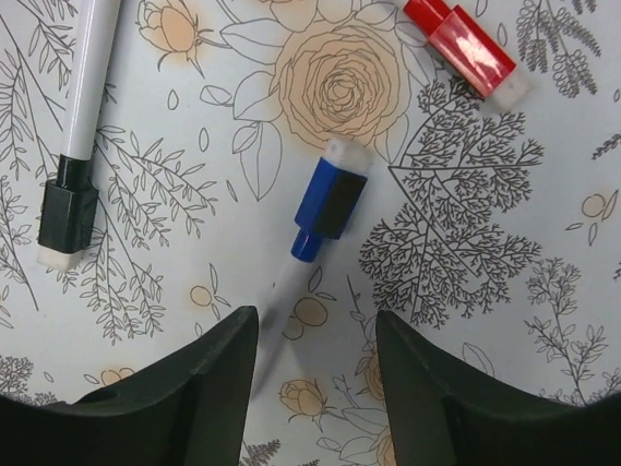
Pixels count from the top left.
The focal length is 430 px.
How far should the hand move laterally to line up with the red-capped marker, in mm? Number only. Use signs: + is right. 38
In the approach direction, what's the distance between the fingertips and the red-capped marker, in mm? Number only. 40
